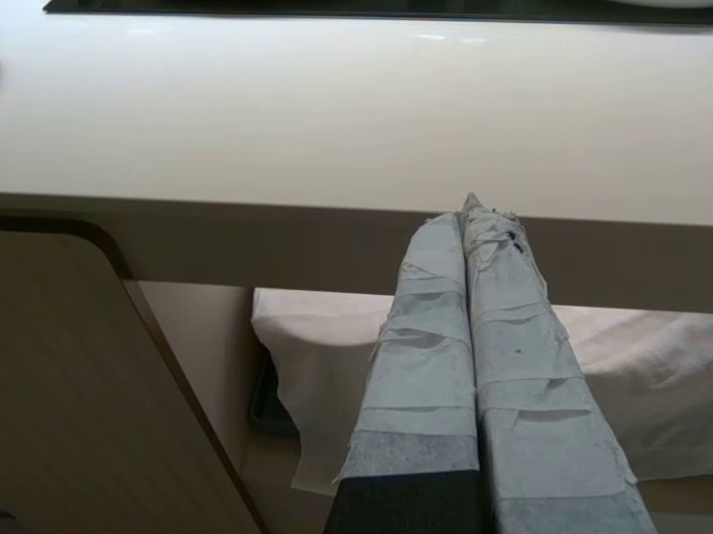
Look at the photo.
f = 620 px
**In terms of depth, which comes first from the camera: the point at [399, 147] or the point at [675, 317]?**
the point at [399, 147]

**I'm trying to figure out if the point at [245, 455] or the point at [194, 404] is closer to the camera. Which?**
the point at [194, 404]

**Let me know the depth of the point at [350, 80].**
517 mm

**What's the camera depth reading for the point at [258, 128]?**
478 mm

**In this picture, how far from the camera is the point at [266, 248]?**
450 mm

